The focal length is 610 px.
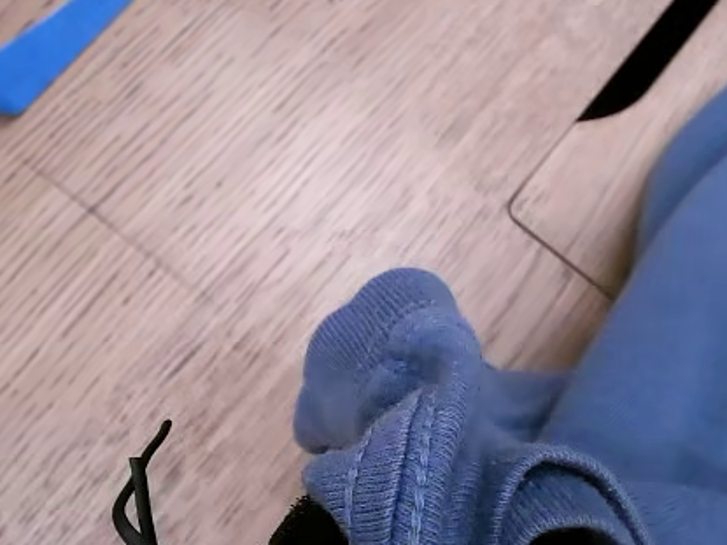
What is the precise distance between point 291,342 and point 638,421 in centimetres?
9.7

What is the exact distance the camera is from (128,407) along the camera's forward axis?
167mm

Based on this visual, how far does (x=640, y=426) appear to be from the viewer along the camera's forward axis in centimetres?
15.2

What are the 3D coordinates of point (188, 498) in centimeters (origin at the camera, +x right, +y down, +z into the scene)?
(-4.5, 5.9, 16.2)

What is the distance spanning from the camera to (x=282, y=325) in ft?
0.569

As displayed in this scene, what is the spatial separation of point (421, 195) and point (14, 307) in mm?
114

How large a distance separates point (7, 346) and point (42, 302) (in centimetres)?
1.4

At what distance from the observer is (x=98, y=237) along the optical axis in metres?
0.178

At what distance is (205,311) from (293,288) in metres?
0.024

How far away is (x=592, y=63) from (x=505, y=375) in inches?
4.30

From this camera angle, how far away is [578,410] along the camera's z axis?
15.4 cm

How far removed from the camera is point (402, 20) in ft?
0.654

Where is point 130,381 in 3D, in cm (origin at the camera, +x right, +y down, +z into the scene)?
(-6.1, 2.9, 16.8)

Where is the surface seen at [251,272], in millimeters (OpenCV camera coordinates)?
(-31, 0, 177)

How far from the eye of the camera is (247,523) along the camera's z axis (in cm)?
16.1

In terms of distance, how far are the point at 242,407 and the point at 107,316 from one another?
43 millimetres

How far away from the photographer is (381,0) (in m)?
0.200

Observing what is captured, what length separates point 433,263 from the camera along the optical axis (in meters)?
0.180
